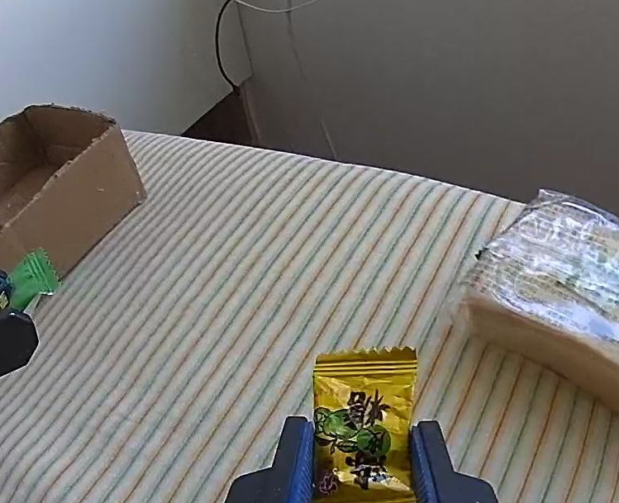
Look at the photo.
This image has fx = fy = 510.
Is point 417,342 located more distant from the camera compared to point 460,235? Yes or no? No.
Estimate depth: point 601,343. Measure in inches. 6.9
Work out how far point 316,245 is from the camera's viewpoint. Measure in inches. 11.3
distance point 372,466 and point 417,342
Measure in inches. 5.0
Relative to the camera, is point 217,436 farther off than point 372,466? Yes or no? Yes.
Distance, point 217,436 to point 316,245 (inches)? 4.8
dist point 601,343 to point 460,235 (inches)? 4.5
How far away does point 36,277 sit from the point where this was shot (inches)? 5.4
